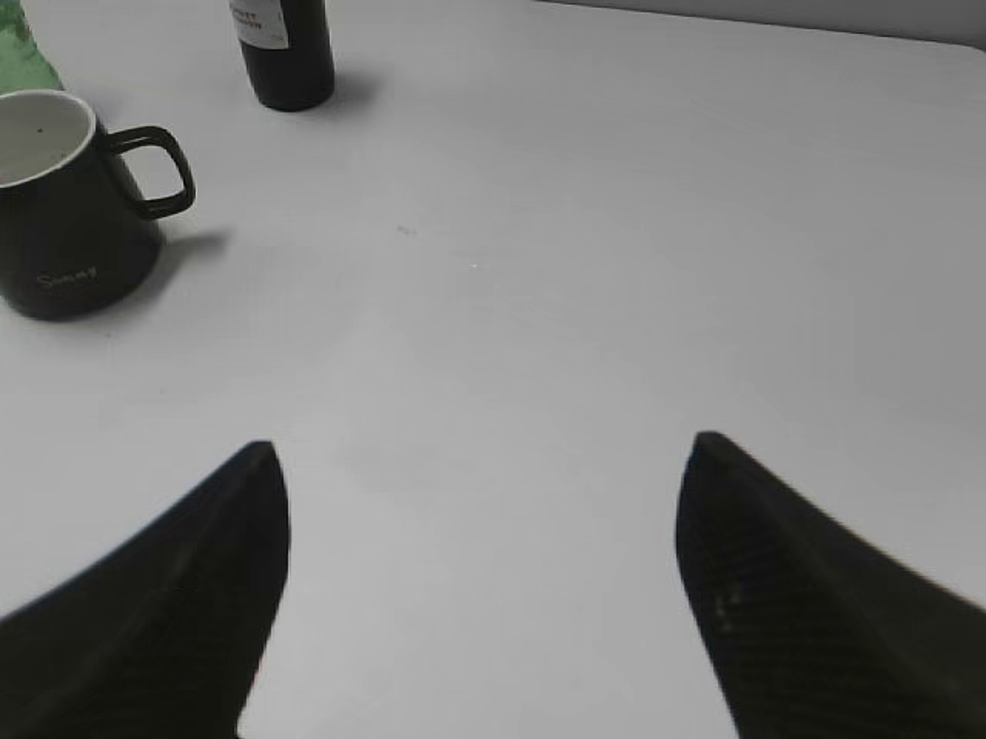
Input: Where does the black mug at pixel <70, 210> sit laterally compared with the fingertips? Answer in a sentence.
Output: Measured left/right from the fingertips, the black mug at pixel <70, 210> sits 7.6 inches left.
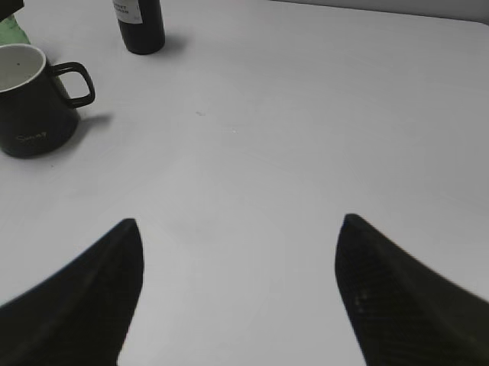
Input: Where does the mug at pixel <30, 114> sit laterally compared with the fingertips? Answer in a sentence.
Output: Measured left/right from the fingertips, the mug at pixel <30, 114> sits 7.9 inches left.
